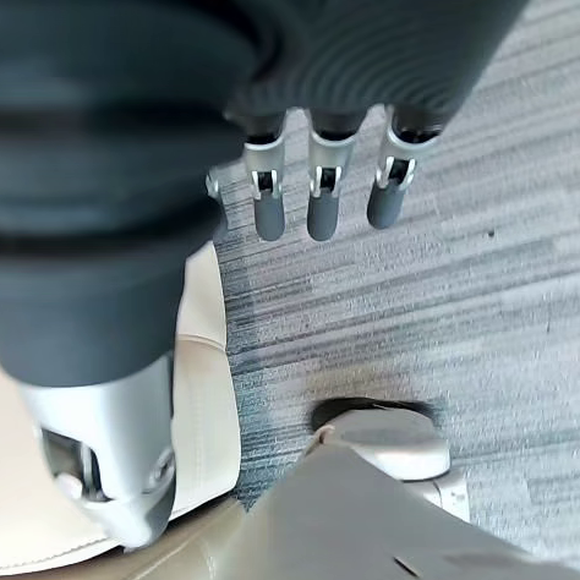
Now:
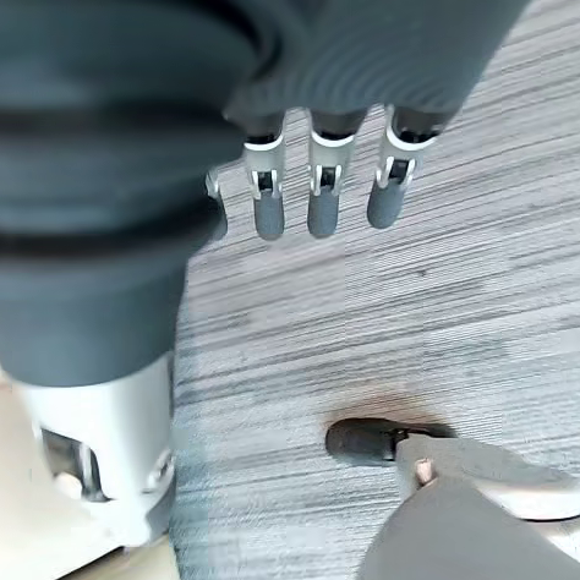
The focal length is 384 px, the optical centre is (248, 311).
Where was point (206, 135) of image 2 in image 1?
on the gripper
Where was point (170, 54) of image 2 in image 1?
on the gripper
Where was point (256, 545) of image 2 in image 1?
hidden
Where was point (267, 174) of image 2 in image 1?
on the gripper
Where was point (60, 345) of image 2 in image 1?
on the gripper
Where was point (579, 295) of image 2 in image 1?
out of view
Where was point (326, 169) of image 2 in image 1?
on the gripper
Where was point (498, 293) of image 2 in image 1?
out of view
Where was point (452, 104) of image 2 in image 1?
on the gripper
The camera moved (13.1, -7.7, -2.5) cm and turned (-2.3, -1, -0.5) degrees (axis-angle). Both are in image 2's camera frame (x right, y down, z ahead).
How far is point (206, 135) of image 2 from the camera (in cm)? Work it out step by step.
Same point in image 1: it moves with the camera, so can't triangulate
Depth ≈ 5.6 cm
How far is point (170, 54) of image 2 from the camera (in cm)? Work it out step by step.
Same point in image 1: it moves with the camera, so can't triangulate
Depth ≈ 4.5 cm
